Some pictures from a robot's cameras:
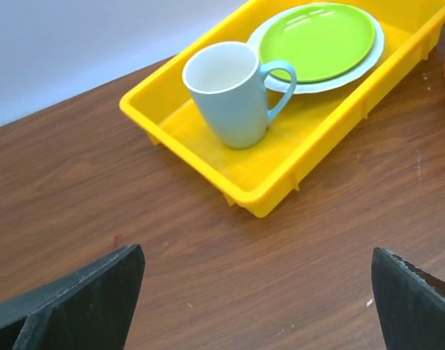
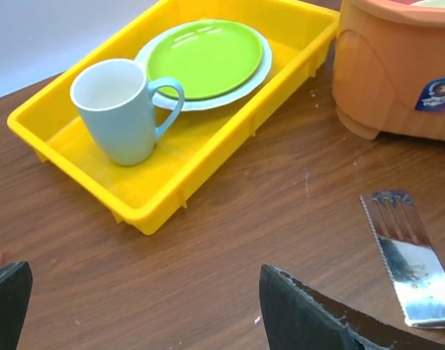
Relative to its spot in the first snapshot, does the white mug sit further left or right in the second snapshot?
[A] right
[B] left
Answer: B
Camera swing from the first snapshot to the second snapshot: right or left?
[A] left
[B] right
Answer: B
